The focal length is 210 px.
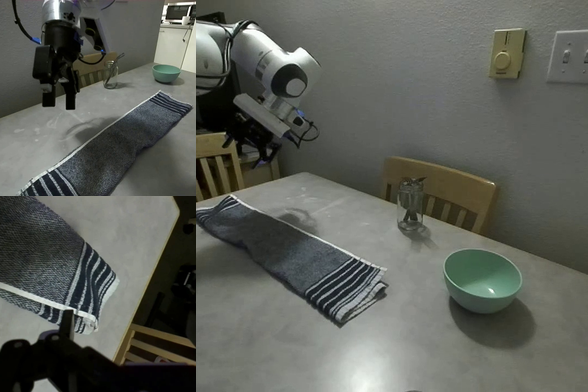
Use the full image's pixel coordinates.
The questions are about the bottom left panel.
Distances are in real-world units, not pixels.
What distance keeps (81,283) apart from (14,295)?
0.093 metres

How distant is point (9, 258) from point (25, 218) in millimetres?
55

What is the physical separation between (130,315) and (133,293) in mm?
51

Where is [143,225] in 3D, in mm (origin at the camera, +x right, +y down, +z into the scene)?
(101, -152, 463)

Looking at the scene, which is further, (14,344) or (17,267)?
(17,267)

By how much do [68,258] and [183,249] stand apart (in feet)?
7.580

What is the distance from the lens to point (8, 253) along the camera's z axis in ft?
0.810

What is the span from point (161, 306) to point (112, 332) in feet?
6.031

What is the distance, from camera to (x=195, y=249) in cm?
254.2

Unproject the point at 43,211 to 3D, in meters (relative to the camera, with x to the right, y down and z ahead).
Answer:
(-0.072, -0.110, 0.275)

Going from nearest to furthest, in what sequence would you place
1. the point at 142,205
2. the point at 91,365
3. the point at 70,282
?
the point at 91,365 → the point at 70,282 → the point at 142,205

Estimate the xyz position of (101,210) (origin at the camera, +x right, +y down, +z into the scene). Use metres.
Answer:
(0.006, -0.151, 0.376)

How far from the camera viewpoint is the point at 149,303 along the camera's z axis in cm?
202.3

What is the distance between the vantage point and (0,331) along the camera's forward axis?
286mm

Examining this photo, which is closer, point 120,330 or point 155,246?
point 120,330

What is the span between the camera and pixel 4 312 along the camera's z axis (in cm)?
28.5

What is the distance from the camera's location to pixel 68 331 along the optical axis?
12.6cm

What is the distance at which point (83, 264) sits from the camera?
306mm

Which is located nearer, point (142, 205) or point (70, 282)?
point (70, 282)

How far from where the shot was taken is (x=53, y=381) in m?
0.113

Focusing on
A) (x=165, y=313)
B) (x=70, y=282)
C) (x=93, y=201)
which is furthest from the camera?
(x=165, y=313)

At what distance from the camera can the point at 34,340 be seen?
1.058ft

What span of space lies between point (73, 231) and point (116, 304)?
18.8 centimetres
